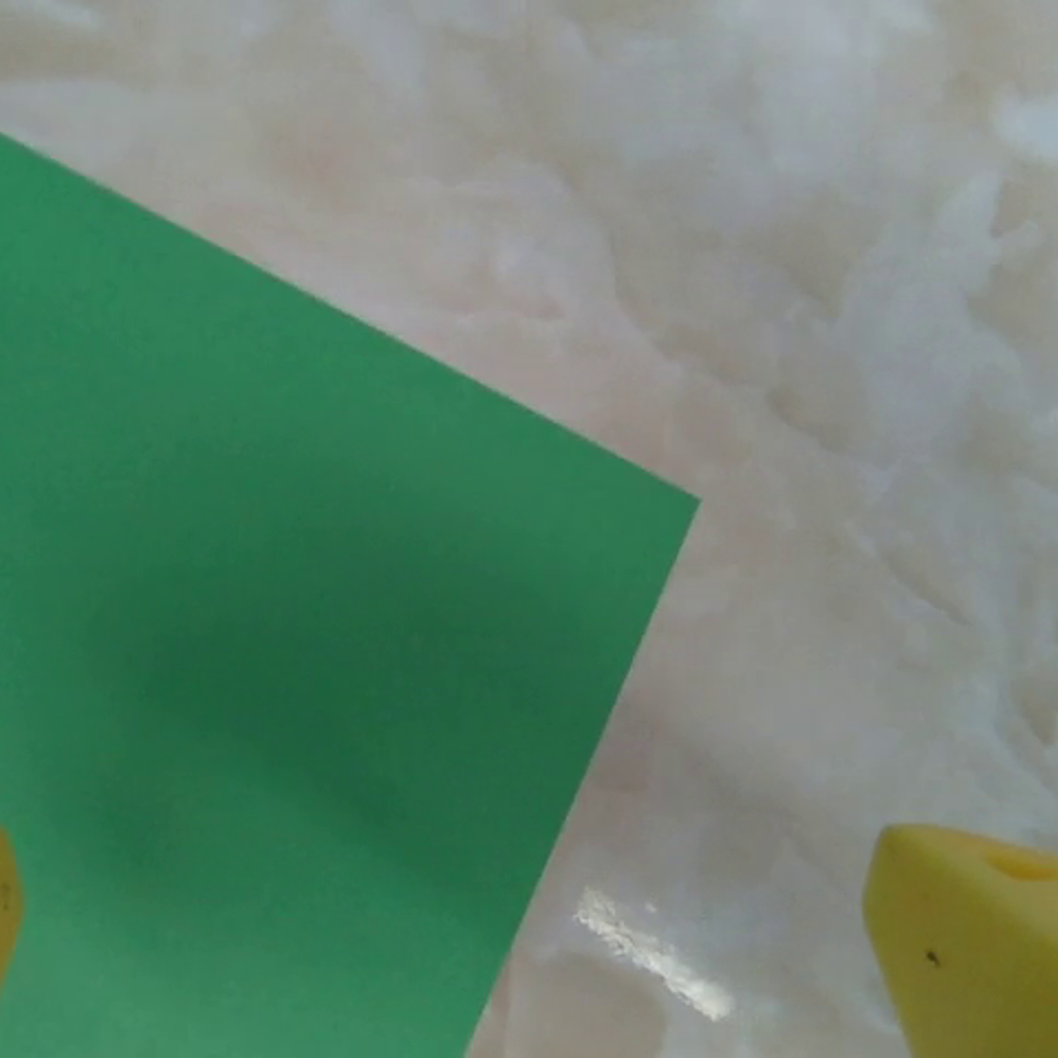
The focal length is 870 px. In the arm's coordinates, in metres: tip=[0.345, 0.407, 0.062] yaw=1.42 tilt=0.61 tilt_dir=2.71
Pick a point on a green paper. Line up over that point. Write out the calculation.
Green paper: pixel (137, 563)
Where the gripper would land: (381, 790)
Offset right in the picture ≈ -0.040 m
Offset up in the picture ≈ 0.037 m
Picture right, in the arm's axes = (cos(yaw), sin(yaw)) = (cos(1.42), sin(1.42)) = (0.150, 0.989)
Picture up, in the arm's axes = (-sin(yaw), cos(yaw)) = (-0.989, 0.150)
Move = offset right · picture right + offset up · picture up = -0.040 · (0.150, 0.989) + 0.037 · (-0.989, 0.150) = (-0.043, -0.034) m
New position = tip + move = (0.345, 0.407) + (-0.043, -0.034) = (0.302, 0.373) m
Distance to move = √((-0.043)² + (-0.034)²) = 0.055 m
Lined up before the move (within 0.02 m)? 0.055 ≥ 0.02, so no
